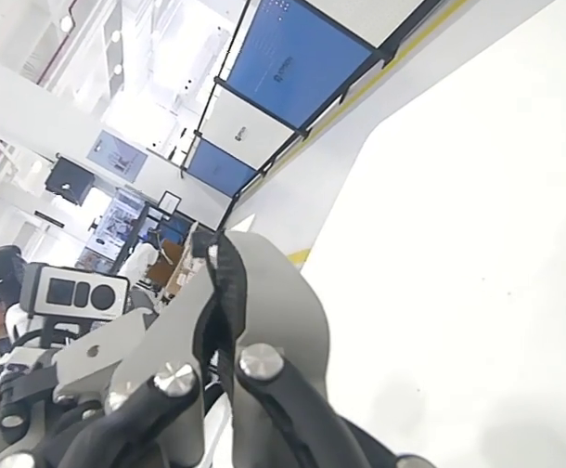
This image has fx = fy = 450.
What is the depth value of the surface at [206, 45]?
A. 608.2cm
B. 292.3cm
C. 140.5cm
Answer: A
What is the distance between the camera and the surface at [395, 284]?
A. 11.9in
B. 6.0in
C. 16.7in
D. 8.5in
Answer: C
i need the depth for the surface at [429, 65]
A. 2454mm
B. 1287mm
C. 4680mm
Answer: A
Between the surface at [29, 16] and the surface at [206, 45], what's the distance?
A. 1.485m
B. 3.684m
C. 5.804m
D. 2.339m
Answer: D
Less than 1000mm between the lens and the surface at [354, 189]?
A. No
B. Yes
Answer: B
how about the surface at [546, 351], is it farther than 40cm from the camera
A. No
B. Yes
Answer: A
